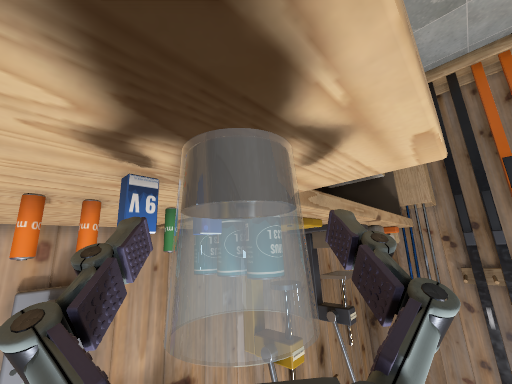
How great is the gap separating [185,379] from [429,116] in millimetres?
763

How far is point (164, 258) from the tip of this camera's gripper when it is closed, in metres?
0.559

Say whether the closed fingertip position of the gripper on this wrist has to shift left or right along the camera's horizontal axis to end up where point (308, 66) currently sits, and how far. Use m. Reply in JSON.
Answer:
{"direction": "right", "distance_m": 0.028}

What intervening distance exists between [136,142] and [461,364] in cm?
181.7

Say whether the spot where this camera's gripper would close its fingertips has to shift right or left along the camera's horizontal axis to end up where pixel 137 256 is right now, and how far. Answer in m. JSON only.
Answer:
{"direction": "left", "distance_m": 0.052}

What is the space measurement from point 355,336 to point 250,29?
1667 millimetres

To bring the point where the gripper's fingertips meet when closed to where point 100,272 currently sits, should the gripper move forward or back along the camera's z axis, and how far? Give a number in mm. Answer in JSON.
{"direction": "back", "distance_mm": 49}

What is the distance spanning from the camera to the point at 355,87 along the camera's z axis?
0.316 ft

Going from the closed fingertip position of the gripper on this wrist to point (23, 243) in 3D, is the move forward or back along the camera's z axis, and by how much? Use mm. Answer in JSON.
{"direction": "forward", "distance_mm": 78}

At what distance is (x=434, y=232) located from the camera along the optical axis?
4.406 feet

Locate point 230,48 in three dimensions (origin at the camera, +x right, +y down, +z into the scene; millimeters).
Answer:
(-8, -47, 75)

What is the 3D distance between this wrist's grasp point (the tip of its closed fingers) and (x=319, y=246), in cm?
67.8

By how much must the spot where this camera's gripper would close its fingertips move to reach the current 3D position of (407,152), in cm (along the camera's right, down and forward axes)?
(12.2, -5.2, 3.2)

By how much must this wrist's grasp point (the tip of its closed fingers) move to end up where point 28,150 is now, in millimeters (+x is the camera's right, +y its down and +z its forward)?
(-129, -47, 0)

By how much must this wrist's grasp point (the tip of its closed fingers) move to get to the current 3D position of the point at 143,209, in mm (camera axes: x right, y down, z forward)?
(-84, -8, 49)

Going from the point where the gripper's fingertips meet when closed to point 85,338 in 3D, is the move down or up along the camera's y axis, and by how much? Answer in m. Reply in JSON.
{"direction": "down", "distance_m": 0.029}

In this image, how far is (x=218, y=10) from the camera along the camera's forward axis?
0.063 m

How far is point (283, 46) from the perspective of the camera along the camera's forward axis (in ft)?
0.246

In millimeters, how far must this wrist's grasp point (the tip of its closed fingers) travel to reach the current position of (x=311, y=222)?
426

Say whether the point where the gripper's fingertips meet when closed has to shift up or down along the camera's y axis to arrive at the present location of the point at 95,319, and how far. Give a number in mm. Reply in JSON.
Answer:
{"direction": "down", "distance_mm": 25}
